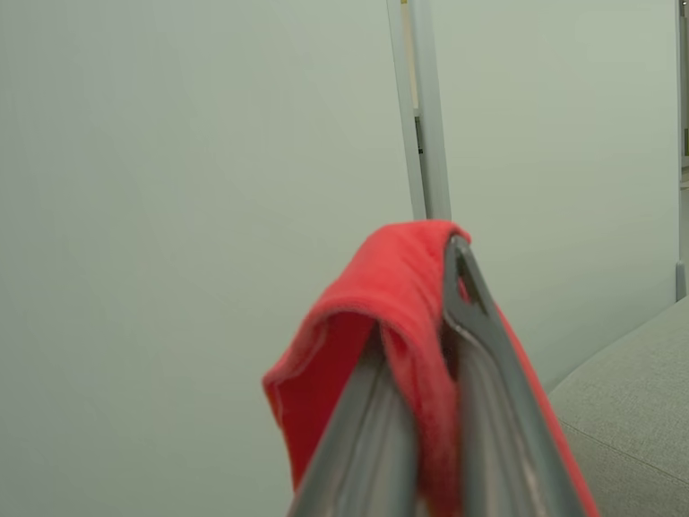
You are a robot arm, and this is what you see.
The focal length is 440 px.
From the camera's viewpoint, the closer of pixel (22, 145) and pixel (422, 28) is pixel (22, 145).
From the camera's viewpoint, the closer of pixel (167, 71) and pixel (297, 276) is pixel (167, 71).
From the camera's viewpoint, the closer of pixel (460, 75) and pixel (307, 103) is pixel (307, 103).
